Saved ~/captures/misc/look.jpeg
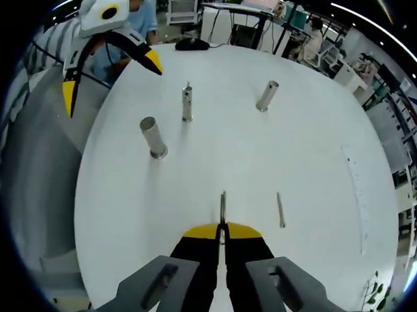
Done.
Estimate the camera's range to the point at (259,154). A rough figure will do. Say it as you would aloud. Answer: two hundred seventeen millimetres
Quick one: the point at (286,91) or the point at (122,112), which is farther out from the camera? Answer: the point at (286,91)
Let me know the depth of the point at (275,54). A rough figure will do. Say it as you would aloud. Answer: one thousand three hundred ninety millimetres
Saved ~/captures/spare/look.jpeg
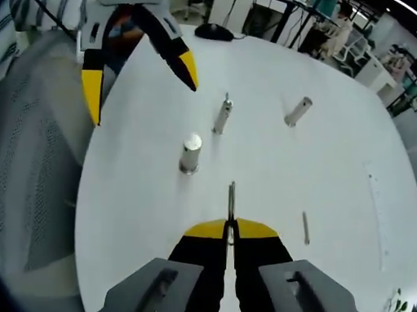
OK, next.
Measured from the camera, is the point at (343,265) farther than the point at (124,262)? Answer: yes
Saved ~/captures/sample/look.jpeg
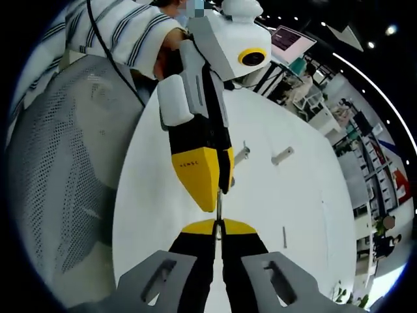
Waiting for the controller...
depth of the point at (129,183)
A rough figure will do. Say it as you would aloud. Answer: one hundred eighty-three millimetres
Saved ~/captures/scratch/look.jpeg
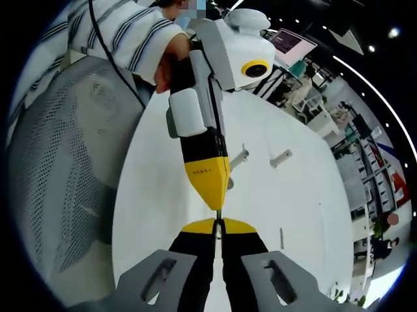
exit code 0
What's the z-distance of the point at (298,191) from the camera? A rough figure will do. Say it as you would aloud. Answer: three hundred fifty-two millimetres
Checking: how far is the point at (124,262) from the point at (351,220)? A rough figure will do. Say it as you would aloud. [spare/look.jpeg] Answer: three hundred seventy-eight millimetres
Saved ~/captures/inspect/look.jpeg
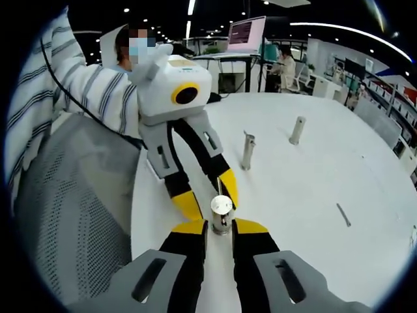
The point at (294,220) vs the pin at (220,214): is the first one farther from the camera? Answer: yes
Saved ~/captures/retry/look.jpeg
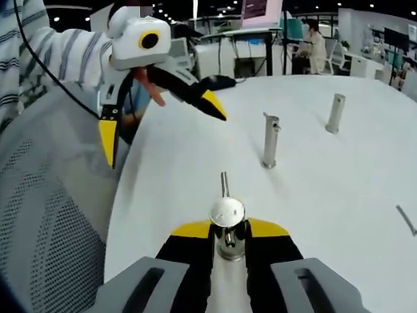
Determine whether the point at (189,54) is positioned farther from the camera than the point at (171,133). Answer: yes
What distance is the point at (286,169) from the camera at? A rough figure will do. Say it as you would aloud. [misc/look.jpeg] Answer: two hundred ten millimetres
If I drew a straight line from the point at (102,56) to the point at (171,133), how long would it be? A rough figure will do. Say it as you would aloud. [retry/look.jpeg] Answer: one hundred seventy-nine millimetres
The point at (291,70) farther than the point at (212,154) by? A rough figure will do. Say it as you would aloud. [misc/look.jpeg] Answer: one hundred eighty-five millimetres
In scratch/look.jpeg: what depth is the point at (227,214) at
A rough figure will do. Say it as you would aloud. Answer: two hundred thirty millimetres
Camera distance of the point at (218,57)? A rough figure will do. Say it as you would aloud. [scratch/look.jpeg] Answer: eighty-nine millimetres
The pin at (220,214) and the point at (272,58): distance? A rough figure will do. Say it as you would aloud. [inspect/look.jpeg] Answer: one thousand nine hundred forty-three millimetres
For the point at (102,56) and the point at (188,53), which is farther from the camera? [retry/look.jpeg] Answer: the point at (188,53)
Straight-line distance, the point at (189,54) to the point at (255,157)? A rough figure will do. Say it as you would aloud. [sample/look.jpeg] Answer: two hundred eighty-four millimetres
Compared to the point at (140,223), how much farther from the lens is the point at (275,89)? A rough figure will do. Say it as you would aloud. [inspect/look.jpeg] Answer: one thousand eight hundred sixteen millimetres
